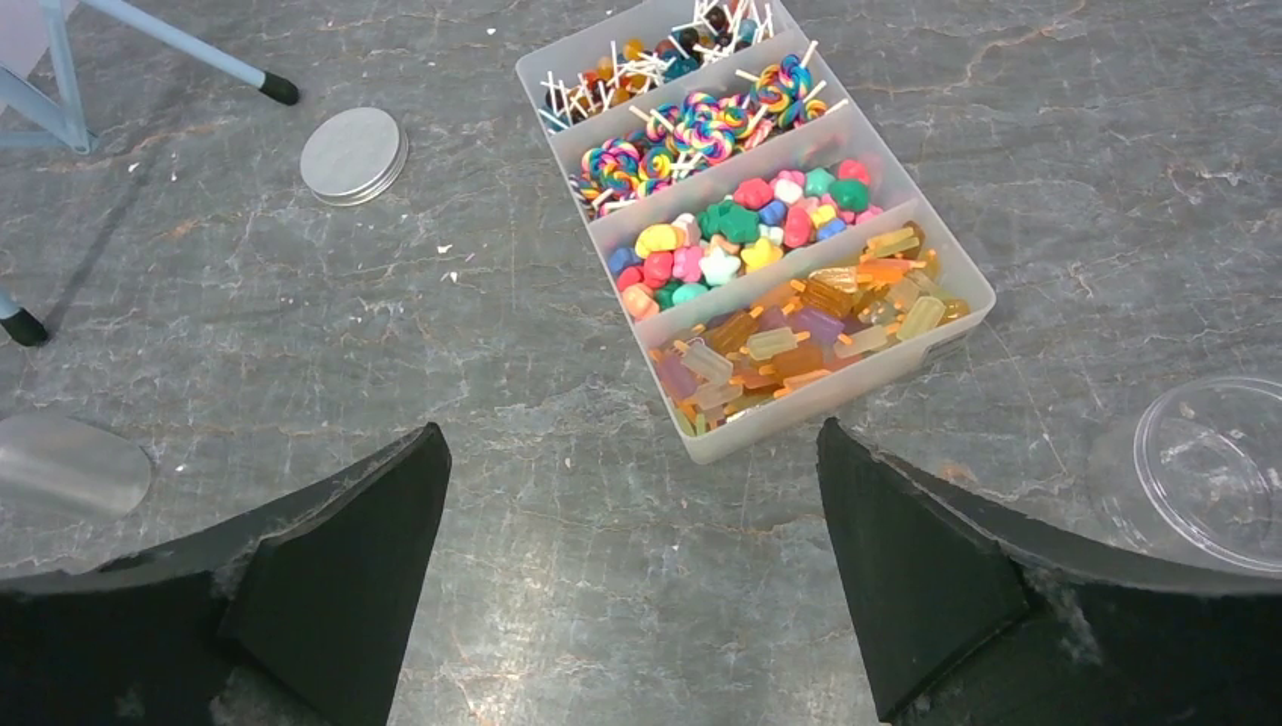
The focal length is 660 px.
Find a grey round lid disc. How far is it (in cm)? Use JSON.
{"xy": [354, 144], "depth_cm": 49.5}
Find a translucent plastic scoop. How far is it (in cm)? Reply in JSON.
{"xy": [73, 469], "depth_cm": 44.3}
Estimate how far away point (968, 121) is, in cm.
42.1
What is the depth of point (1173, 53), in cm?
41.2
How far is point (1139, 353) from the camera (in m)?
0.35
